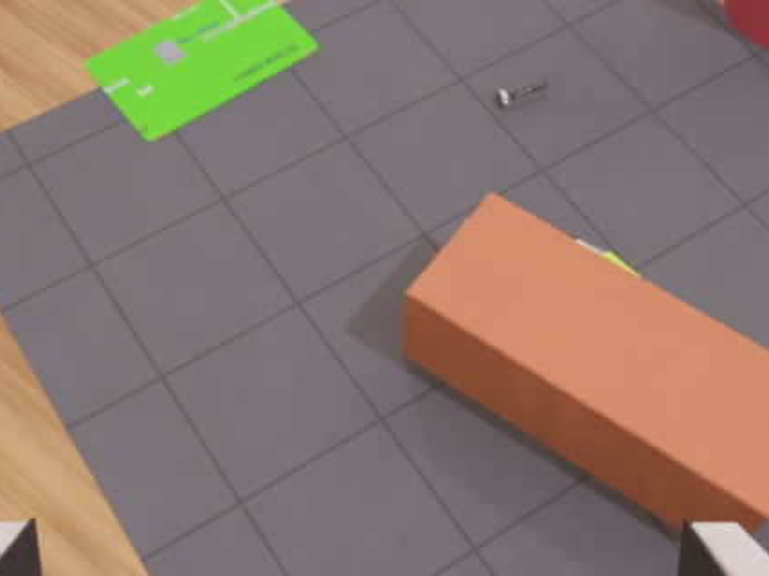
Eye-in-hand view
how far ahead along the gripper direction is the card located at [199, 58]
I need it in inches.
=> 12.5 in
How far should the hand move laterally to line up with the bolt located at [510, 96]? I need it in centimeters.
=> right by 5.6 cm
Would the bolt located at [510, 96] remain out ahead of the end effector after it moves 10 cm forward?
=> yes
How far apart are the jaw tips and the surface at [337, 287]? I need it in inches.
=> 9.4 in
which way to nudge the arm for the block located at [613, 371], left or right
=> right
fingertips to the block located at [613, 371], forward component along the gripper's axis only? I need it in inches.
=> 6.6 in
